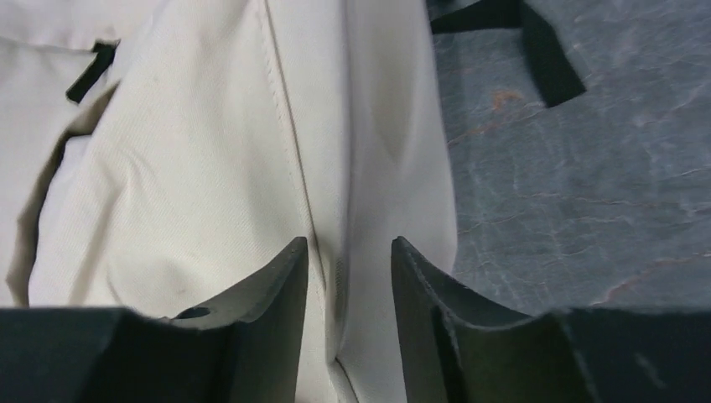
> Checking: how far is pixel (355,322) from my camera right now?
roughly 15.4cm
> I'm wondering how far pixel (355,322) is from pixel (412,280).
roughly 6.5cm
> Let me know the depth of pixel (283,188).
roughly 14.7cm
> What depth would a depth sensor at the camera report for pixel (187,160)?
roughly 14.6cm
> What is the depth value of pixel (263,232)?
roughly 15.5cm
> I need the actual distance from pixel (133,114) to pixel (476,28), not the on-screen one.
roughly 20.5cm
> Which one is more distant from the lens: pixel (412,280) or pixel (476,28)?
pixel (476,28)
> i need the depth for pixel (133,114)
roughly 14.0cm
